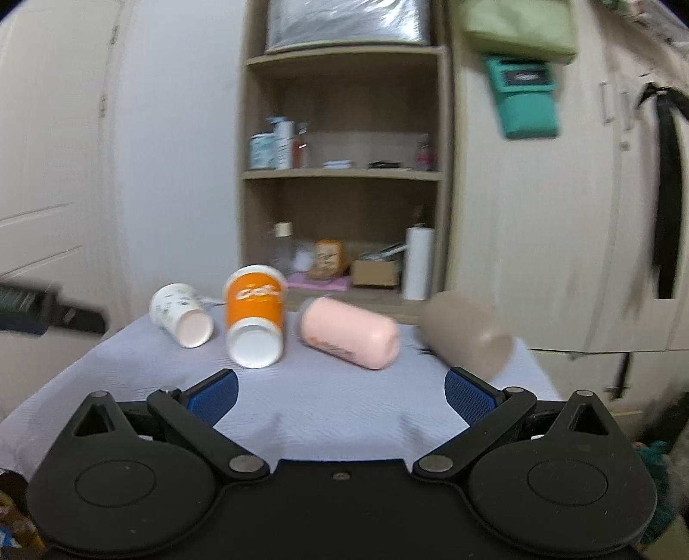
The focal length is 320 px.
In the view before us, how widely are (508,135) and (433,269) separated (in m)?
0.355

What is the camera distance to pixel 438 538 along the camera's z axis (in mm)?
38

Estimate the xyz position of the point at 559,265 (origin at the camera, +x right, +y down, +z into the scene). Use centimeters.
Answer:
(47.1, -7.1, 57.2)

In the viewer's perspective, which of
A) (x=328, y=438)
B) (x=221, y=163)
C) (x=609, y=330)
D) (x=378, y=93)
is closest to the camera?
(x=328, y=438)

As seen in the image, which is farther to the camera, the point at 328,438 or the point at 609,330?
the point at 609,330

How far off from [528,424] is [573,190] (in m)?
0.669

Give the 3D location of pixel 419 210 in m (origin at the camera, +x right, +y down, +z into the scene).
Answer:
(0.234, -0.258, 0.903)

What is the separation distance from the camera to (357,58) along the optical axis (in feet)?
1.968

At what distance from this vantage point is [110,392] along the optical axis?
27.0cm

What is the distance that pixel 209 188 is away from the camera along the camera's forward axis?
3.582 feet

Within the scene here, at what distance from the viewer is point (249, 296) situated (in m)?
0.370

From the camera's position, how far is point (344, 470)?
0.185ft

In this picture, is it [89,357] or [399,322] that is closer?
[89,357]

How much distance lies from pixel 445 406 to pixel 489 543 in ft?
0.911

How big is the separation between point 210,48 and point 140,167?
0.581 metres

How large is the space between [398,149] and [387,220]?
222 millimetres

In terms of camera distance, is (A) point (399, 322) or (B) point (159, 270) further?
(B) point (159, 270)

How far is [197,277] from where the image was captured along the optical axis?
123.2cm

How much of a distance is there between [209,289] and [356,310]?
1039 millimetres

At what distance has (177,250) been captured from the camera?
3.962 ft

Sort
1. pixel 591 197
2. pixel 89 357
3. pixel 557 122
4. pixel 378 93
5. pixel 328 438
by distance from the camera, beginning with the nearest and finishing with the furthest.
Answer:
pixel 328 438 → pixel 89 357 → pixel 557 122 → pixel 591 197 → pixel 378 93

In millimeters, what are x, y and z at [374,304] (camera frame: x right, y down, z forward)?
(83, 15, 769)

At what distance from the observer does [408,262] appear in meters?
0.771
